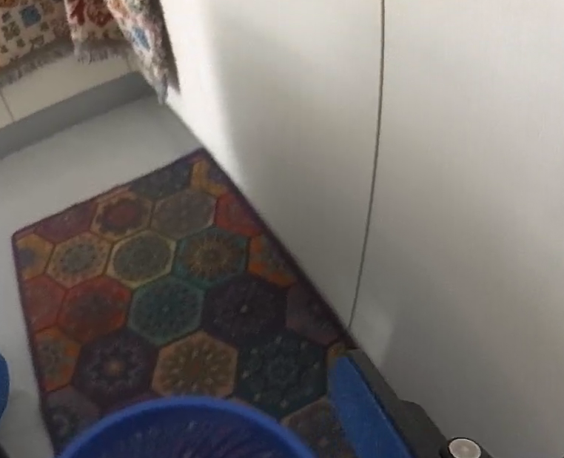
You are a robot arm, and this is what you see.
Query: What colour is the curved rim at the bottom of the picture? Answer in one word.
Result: Blue
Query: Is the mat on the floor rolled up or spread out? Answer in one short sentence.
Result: The mat is spread out flat on the floor.
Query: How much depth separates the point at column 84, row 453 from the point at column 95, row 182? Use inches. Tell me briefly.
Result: Depth difference is 23.2in.
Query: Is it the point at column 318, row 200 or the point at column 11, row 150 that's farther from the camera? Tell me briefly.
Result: The point at column 11, row 150 sits farther back.
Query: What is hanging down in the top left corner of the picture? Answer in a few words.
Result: A fringed, patterned cloth
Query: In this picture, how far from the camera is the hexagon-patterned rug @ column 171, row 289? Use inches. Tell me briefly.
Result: 29.0in or so.
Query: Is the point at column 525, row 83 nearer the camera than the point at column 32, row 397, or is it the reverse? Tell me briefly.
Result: Looks like the point at column 525, row 83.
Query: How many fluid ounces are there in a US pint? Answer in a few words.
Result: 16 fluid ounces
